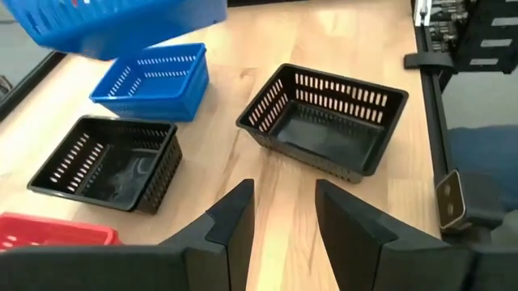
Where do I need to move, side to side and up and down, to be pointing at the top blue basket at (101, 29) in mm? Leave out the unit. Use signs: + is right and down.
-117, -71
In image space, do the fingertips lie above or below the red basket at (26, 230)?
above
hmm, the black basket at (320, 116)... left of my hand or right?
right
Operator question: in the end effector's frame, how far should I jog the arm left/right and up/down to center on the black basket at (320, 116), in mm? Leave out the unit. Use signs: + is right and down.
67, 23
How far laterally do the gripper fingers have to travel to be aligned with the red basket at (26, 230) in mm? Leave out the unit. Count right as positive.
-259
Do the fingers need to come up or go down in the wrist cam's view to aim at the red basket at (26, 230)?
down
